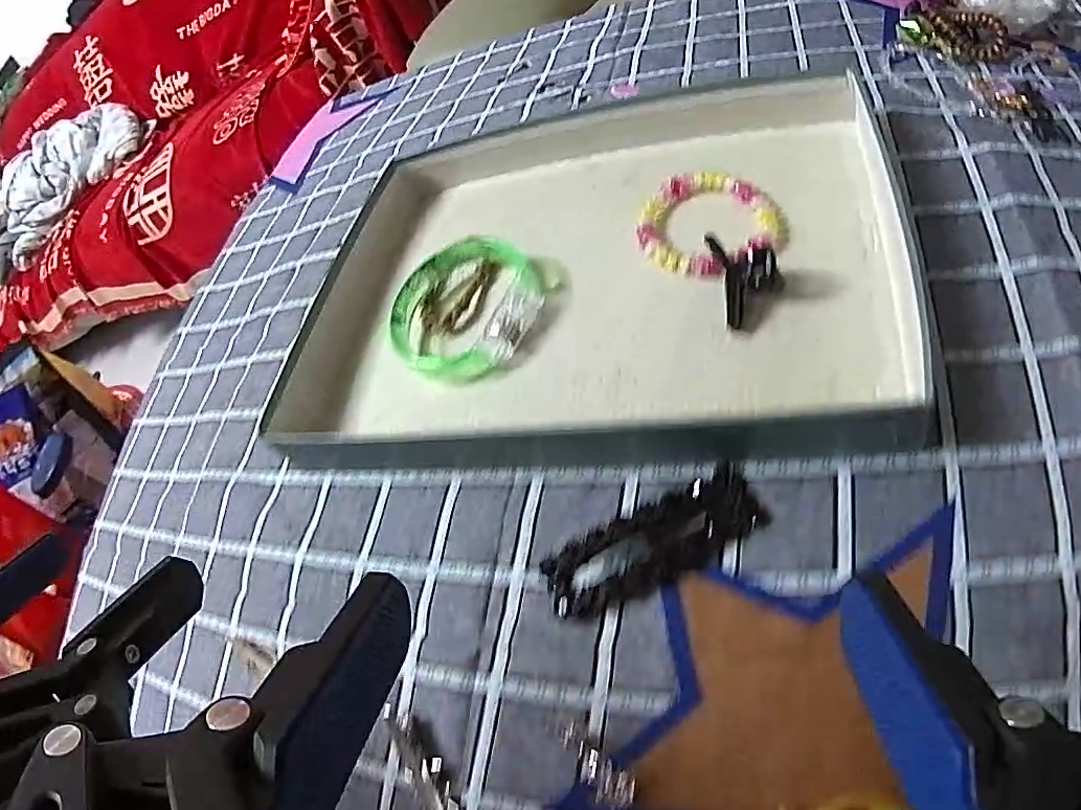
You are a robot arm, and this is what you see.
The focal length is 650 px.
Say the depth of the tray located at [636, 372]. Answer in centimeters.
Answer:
26.6 cm.
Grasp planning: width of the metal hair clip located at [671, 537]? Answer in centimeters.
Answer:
2.9 cm.
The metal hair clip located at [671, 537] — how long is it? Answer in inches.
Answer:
3.1 in.
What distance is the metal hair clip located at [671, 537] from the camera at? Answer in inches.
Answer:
8.7 in.
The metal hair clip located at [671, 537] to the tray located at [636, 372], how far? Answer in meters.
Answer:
0.076 m.
